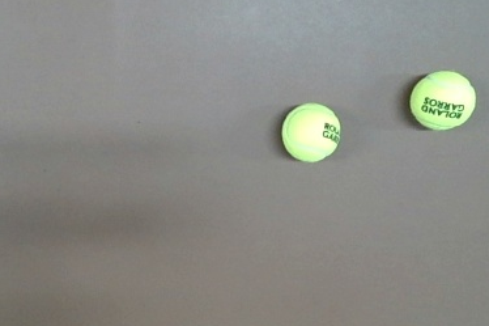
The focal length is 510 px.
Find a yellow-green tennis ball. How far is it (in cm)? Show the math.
Pixel: (310, 126)
Opposite edges: (311, 104), (311, 161)
Span in pixels = 161 - 104 = 57 px
Real span: about 6.6 cm
Distance from the camera = focal length * real span / span in pixels = 510 * 6.6 / 57 = 59.1 cm
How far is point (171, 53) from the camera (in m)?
0.618
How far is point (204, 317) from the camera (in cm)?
68.7
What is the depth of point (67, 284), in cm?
68.4
